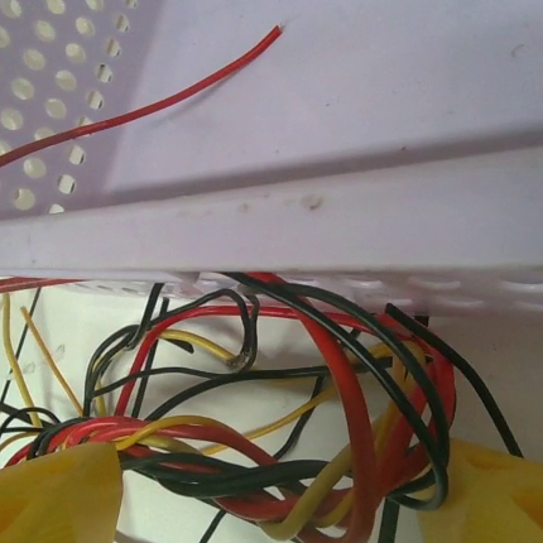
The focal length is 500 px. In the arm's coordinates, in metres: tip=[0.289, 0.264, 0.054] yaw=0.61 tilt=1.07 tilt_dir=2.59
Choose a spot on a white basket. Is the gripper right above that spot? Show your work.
White basket: pixel (440, 147)
Where the gripper would land: (273, 466)
Offset right in the image ~ 0.035 m
Offset up in the image ~ 0.084 m
Image right, in the arm's axes = (cos(yaw), sin(yaw)) = (cos(0.61), sin(0.61)) = (0.820, 0.573)
Image up, in the arm's axes = (-sin(yaw), cos(yaw)) = (-0.573, 0.820)
Move = offset right * image right + offset up * image up = 0.035 * (0.820, 0.573) + 0.084 * (-0.573, 0.820) = (-0.019, 0.089) m
New position = tip + move = (0.289, 0.264) + (-0.019, 0.089) = (0.270, 0.353) m
Length of the move = sqrt((-0.019)**2 + 0.089**2) = 0.091 m
Lined up (within 0.02 m)? 0.091 >= 0.02, so no
